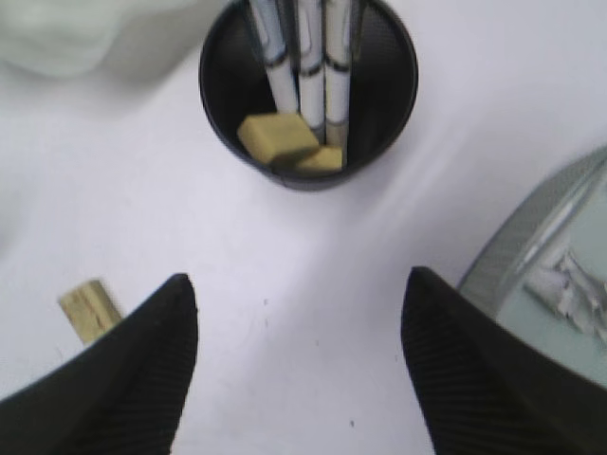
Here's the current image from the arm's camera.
Comparing the point at x=407, y=88 with the point at x=584, y=141, the object at greater depth is the point at x=584, y=141.
Comparing how far the point at x=389, y=284 and the point at x=337, y=108 are from the camera, the farther is the point at x=389, y=284.
Looking through the camera, the point at x=386, y=266 is about 268 mm away.
